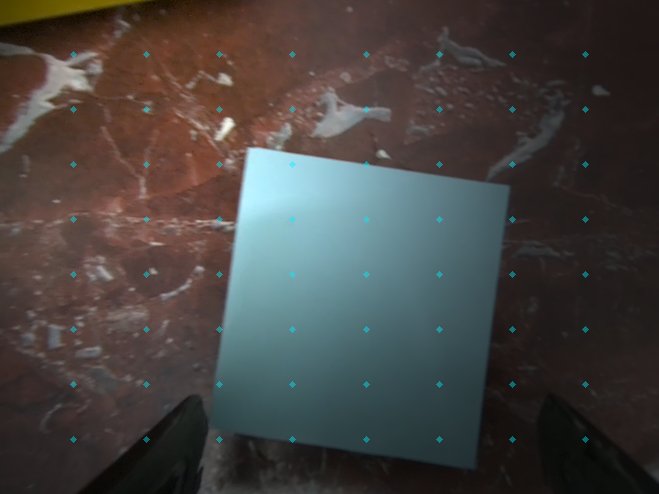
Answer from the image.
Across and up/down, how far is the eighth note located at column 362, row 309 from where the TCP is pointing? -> Move the gripper 3 millimetres to the left and 21 millimetres up.
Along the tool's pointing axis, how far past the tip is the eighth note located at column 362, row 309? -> Roughly 15 millimetres ahead of the tips.
